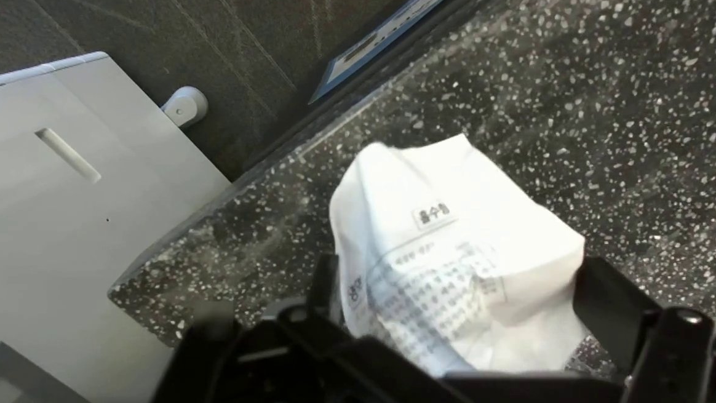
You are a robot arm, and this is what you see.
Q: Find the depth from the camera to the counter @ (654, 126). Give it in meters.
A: 0.172
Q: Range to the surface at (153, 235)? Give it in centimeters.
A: 74.5
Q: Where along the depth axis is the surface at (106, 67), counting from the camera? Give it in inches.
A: 36.7
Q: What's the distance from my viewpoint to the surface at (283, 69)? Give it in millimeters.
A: 998
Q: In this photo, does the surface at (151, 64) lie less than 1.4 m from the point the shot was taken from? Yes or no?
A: Yes
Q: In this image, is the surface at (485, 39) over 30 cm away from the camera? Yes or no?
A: No
